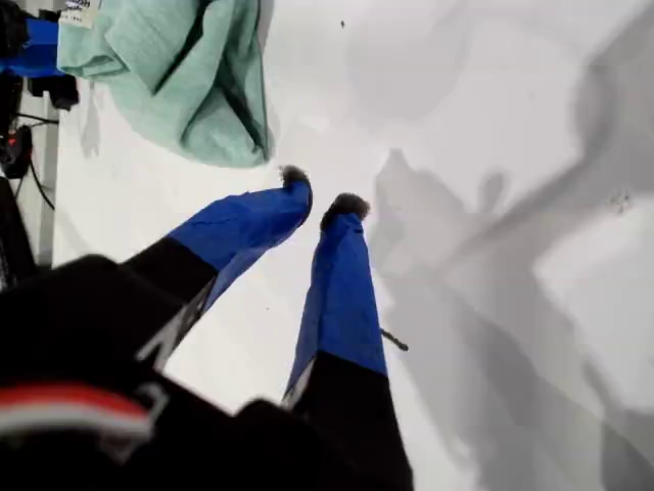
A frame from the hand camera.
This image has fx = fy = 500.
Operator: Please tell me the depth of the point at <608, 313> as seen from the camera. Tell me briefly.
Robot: That's 0.141 m.
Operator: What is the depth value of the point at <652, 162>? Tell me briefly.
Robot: It's 0.131 m away.
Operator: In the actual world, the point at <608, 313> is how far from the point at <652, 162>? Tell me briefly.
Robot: About 0.042 m apart.
